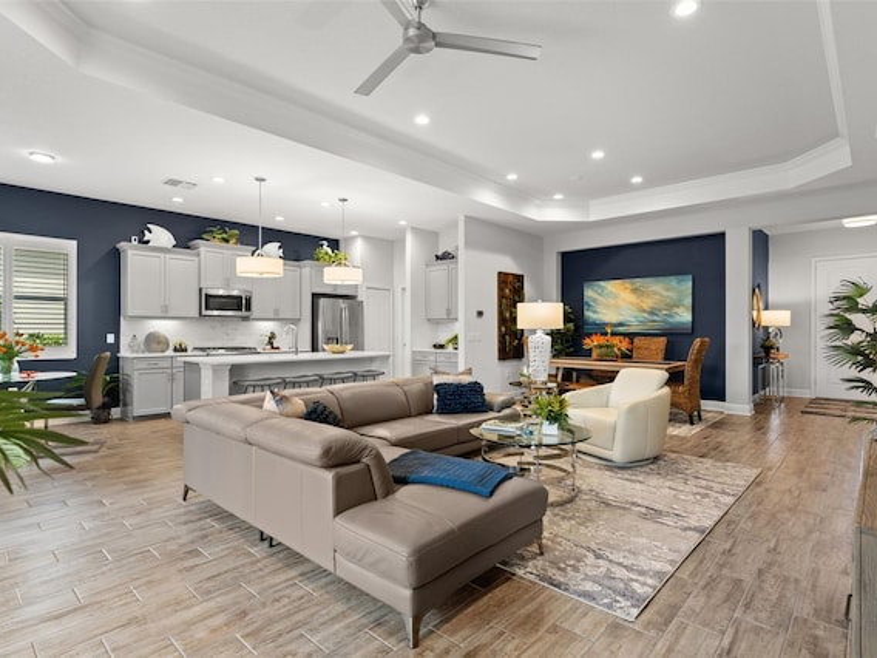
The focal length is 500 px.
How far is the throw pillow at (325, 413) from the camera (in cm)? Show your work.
Opposite edges: (303, 415), (343, 425)
True size ≈ 29.2 cm
Size in pixels = √((343 - 303)² + (425 - 415)²) = 41 px
Distance from the camera = focal length · true size / size in pixels = 500 · 29.2 / 41 = 356.1 cm
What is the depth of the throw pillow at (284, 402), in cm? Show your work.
Opposite edges: (264, 398), (306, 410)
True size ≈ 29.9 cm
Size in pixels = √((306 - 264)² + (410 - 398)²) = 44 px
Distance from the camera = focal length · true size / size in pixels = 500 · 29.9 / 44 = 339.8 cm
